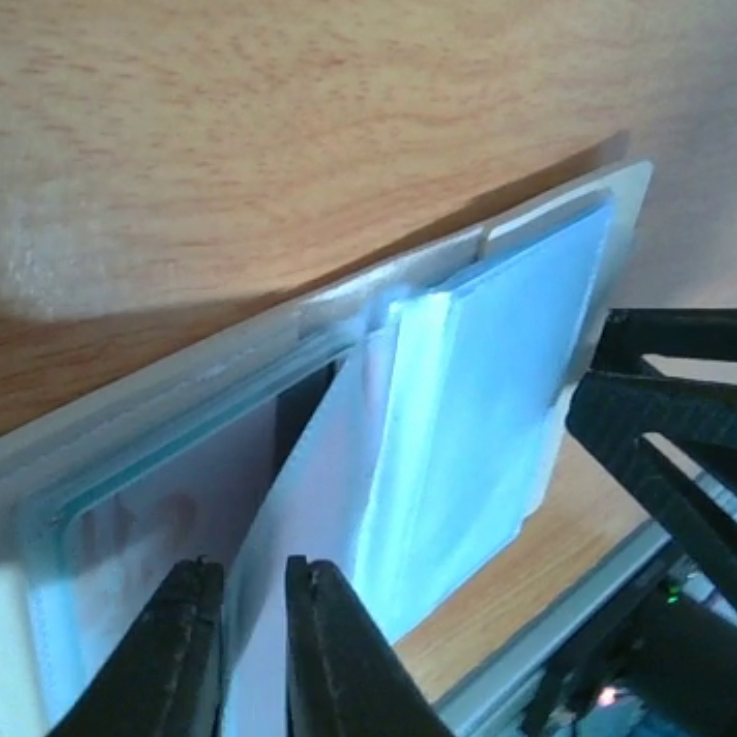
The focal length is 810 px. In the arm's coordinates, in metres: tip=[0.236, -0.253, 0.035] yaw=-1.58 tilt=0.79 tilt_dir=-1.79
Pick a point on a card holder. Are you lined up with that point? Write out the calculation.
Card holder: at (1, 524)
Going straight down, the gripper lands at: (150, 510)
Gap right in the image ≈ -0.019 m
Gap up in the image ≈ 0.010 m
Image right, in the arm's axes = (cos(yaw), sin(yaw)) = (cos(-1.58), sin(-1.58)) = (-0.009, -1.000)
Image up, in the arm's axes = (-sin(yaw), cos(yaw)) = (1.000, -0.009)
Move = gap right × image right + gap up × image up = -0.019 × (-0.009, -1.000) + 0.010 × (1.000, -0.009) = (0.010, 0.019) m
New position = tip + move = (0.236, -0.253) + (0.010, 0.019) = (0.246, -0.234) m
Length of the move = √(0.010² + 0.019²) = 0.021 m
Lined up (within 0.02 m)? 0.021 ≥ 0.02, so no
